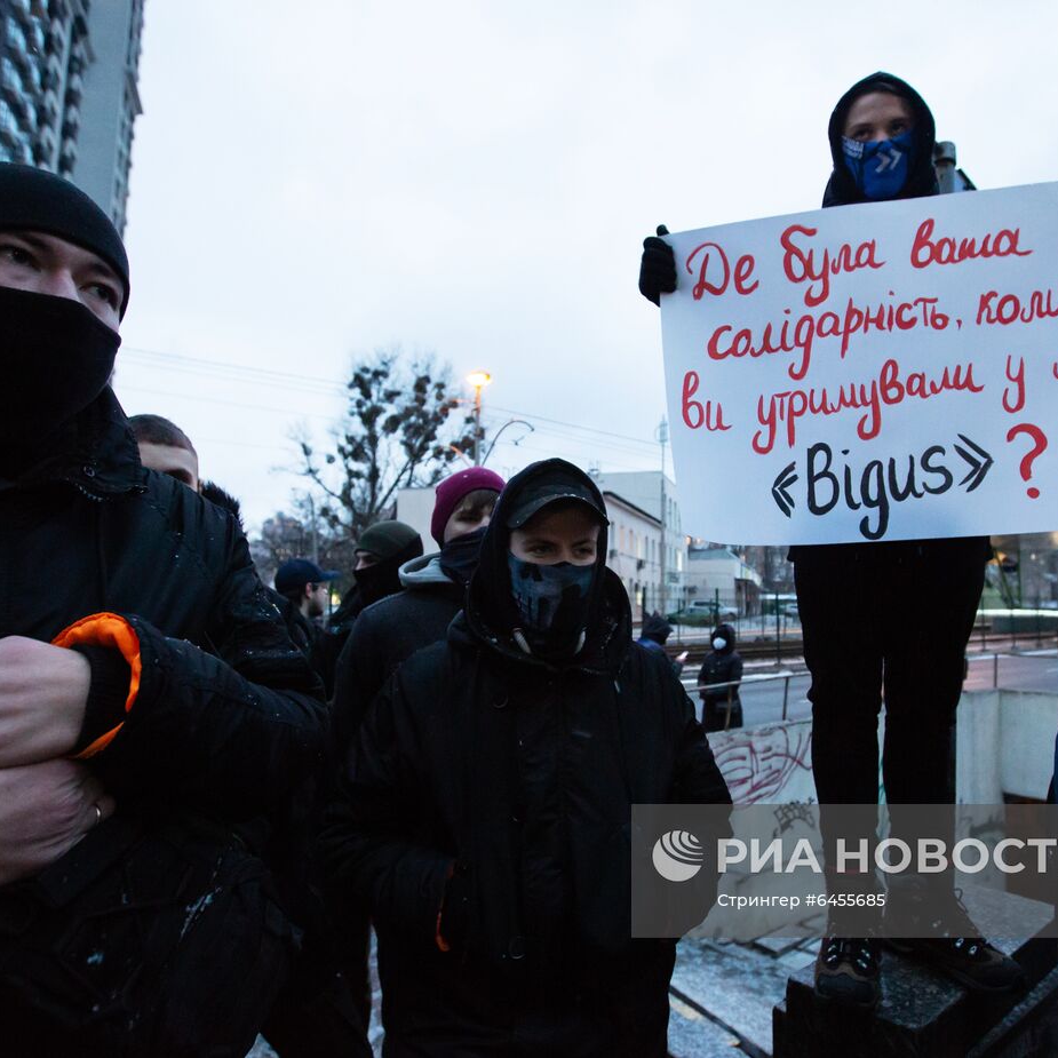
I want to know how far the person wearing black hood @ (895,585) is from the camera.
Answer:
1.54 m or so.
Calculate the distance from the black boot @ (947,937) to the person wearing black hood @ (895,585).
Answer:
It's about 0.59 m.
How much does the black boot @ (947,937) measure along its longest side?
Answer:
I'd say 0.27 m.
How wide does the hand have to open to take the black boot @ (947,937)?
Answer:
Roughly 0.10 m.
